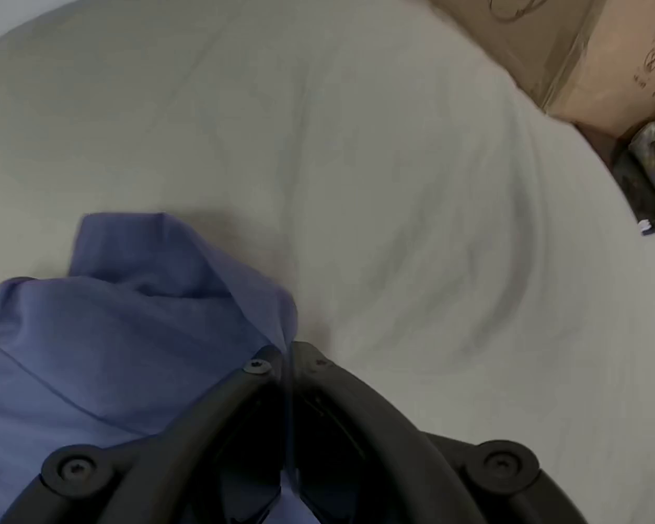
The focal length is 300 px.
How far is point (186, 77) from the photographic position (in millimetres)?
199

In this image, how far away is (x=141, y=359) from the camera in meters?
0.11

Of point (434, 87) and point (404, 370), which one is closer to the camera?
point (404, 370)

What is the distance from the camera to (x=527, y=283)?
160 millimetres

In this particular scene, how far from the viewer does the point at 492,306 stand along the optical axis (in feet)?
0.49

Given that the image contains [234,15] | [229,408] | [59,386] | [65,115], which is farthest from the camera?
[234,15]

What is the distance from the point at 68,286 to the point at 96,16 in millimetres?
525

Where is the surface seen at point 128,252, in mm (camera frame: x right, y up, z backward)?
(-101, 2, -130)

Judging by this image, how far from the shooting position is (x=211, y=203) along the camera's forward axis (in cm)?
15.3

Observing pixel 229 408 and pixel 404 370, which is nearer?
pixel 229 408

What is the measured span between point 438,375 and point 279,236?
0.10 m

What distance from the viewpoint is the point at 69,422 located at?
9.5 centimetres

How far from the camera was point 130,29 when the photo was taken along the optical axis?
0.800ft

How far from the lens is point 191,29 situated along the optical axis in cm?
24.2

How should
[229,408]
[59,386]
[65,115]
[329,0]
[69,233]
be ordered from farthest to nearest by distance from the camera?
[329,0]
[65,115]
[69,233]
[59,386]
[229,408]

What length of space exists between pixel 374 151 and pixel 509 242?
10.7 centimetres

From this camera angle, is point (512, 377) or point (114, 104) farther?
point (114, 104)

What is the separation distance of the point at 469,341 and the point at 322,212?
4.10 inches

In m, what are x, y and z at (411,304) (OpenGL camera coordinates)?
(0.042, -0.022, -0.145)

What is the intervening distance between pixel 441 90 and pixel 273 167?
0.18 m

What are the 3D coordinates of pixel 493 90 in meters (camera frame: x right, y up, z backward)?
(0.188, 0.176, -0.255)

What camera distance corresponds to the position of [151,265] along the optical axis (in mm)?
131

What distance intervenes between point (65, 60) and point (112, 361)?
0.38 meters
